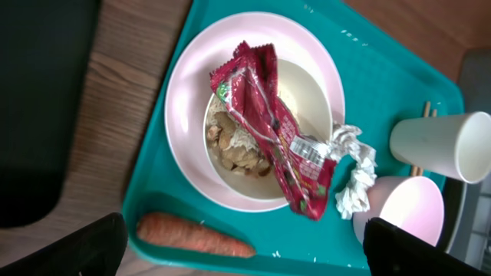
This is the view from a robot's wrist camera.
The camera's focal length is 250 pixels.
(1) To bring the carrot to the teal tray located at 391,81, is the motion to the right or to the left in the image?
Solution: right
(2) Determine if the bowl located at 404,198 sits right or left of the carrot in the picture.
Solution: right
(3) When the teal tray located at 391,81 is moved to the bowl located at 404,198, is the motion up or down in the image?
Solution: down
(4) Is the measured width of the carrot above 4 cm?
Solution: No
